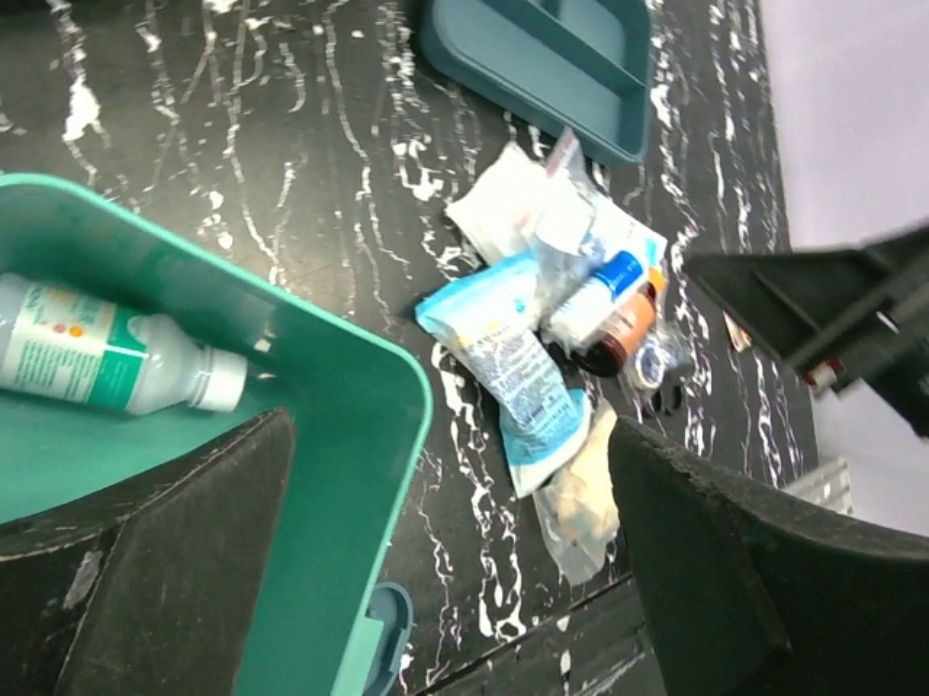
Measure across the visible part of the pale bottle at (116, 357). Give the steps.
Physical size ≈ 4.2 cm
Edges: (107, 409), (126, 309)
Apparent size = √((126 - 107)² + (409 - 309)²) = 102 px
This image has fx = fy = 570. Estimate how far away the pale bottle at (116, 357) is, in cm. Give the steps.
Depth = focal length · physical size / apparent size = 570 · 4.2 / 102 = 23.5 cm
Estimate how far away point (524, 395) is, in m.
0.377
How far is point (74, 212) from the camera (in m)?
0.166
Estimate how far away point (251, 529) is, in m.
0.121
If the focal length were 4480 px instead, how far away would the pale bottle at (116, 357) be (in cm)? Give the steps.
Depth = focal length · physical size / apparent size = 4480 · 4.2 / 102 = 184.5 cm
